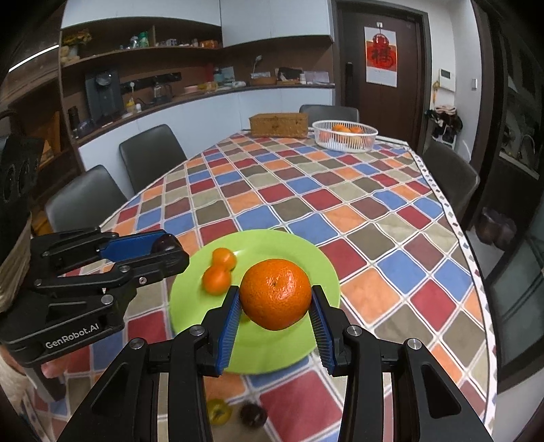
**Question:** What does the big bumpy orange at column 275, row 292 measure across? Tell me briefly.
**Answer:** The real width of the big bumpy orange at column 275, row 292 is roughly 3.8 centimeters.

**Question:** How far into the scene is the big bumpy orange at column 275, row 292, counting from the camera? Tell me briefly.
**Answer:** The big bumpy orange at column 275, row 292 lies at roughly 10.2 centimeters from the camera.

